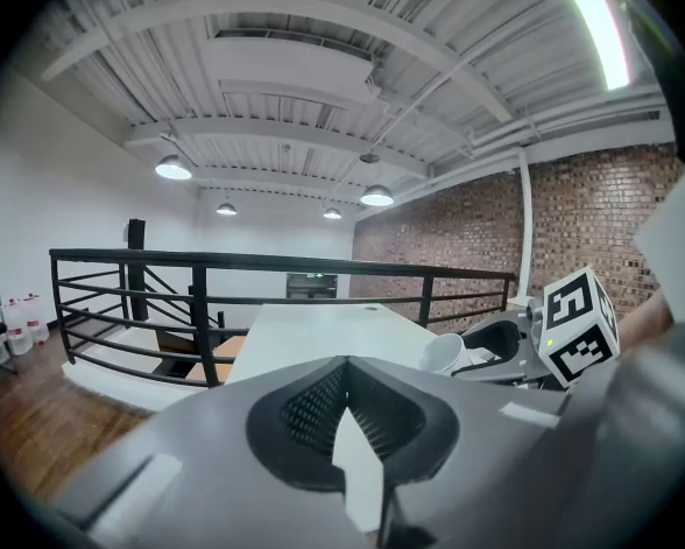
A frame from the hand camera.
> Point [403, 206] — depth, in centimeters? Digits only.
376.0
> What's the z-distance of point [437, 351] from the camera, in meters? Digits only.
0.241
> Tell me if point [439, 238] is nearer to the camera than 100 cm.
Nope.
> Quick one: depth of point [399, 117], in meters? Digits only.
1.498
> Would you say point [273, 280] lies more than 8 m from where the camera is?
Nope.
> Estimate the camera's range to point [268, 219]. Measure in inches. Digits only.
211.7
